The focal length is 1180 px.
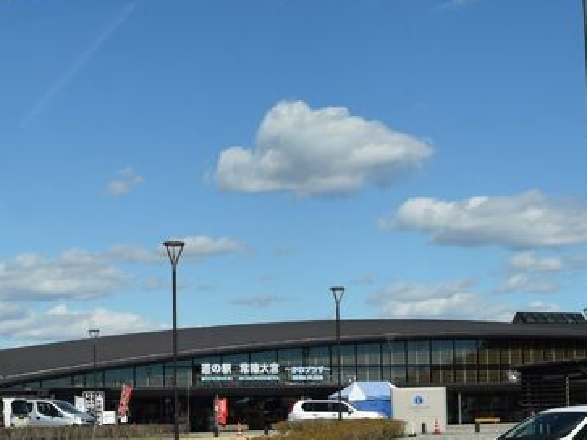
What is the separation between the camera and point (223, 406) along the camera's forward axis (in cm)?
6762

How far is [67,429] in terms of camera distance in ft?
164

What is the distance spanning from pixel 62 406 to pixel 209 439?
8.37 meters

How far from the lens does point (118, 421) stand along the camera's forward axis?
58.6 m

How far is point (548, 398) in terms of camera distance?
265 ft

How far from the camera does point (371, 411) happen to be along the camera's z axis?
63753 millimetres

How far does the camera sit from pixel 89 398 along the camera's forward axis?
136 ft

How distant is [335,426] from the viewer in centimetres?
4041

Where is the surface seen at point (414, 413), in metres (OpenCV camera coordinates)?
(6.00, 9.59, 59.11)

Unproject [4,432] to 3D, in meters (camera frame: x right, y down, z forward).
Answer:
(-11.45, 8.43, 46.06)

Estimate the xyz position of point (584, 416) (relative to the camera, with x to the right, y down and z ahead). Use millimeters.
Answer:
(4886, 3313, 20272)

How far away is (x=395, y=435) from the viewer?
4705cm

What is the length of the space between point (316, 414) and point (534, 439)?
129 feet

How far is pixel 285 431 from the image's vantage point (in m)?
42.2

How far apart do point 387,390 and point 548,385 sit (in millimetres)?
17541
